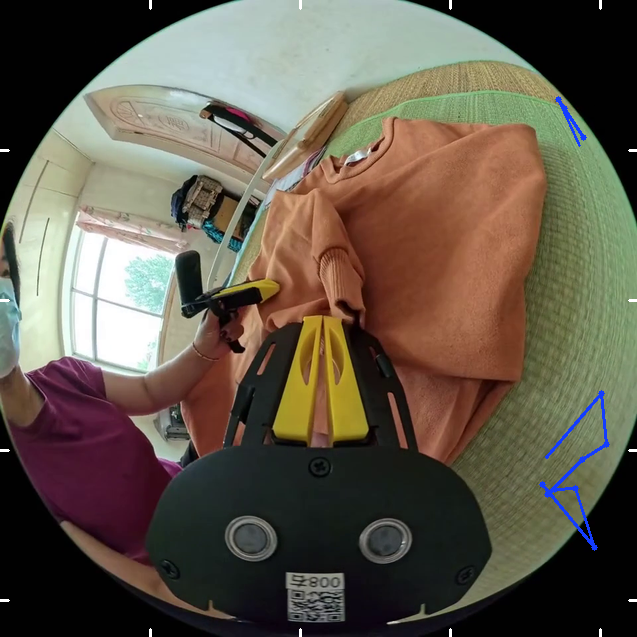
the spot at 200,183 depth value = 1.309 metres
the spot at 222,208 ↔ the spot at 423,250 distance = 2.260 metres
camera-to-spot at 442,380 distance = 0.113 metres
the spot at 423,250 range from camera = 0.134 metres
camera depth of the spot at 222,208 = 1.657 metres
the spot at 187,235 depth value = 2.017 metres
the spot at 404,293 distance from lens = 0.138 metres
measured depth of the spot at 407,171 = 0.153 metres
